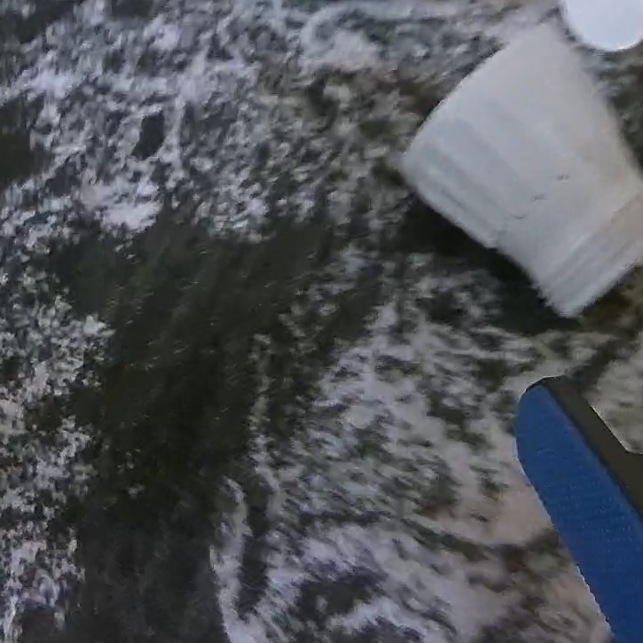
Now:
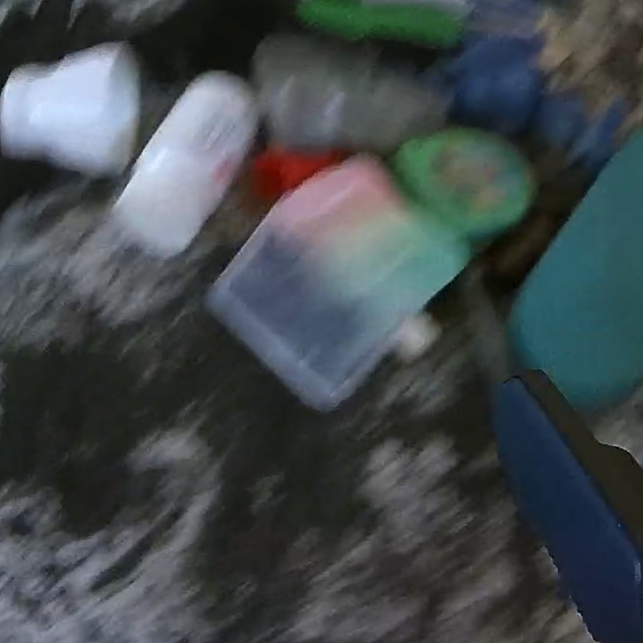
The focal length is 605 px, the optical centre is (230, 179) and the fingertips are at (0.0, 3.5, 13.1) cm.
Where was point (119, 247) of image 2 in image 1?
[549, 29]
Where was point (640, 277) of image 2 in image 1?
out of view
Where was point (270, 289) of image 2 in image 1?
out of view
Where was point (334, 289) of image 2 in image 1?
out of view
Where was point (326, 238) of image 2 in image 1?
out of view
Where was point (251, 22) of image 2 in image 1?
out of view
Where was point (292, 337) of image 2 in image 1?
out of view
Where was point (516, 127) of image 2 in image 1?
out of view
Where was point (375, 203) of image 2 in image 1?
out of view
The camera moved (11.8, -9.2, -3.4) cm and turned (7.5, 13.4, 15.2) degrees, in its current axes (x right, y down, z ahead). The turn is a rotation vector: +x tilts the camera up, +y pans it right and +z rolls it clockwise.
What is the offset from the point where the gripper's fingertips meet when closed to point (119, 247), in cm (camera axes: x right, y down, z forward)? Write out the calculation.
In image 1: (549, 29)
Lens distortion: too large to triangulate
Estimated depth ≈ 29.7 cm
Right of the camera = (x - centre x) * depth / focal length = (119 - 230) * 29.7 / 605 = -5.4 cm
Down from the camera = (y - centre y) * depth / focal length = (247 - 179) * 29.7 / 605 = 3.3 cm
From the fingertips = (right, down, depth) - fingertips = (-5.4, 3.3, 29.7) - (0.0, 3.5, 13.1) = (-5.4, -0.2, 16.6) cm
Would closing now pinch that exact spot? no
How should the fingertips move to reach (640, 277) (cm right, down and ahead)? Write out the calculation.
In image 1: out of view, so can't triangulate
Estimated depth ≈ 21.6 cm
Right of the camera ≈ 17.8 cm
Down from the camera ≈ 4.2 cm
From the fingertips = (right, down, depth) - fingertips = (17.8, 4.2, 21.6) - (0.0, 3.5, 13.1) = (17.8, 0.7, 8.5) cm
Would closing now pinch that exact spot? no
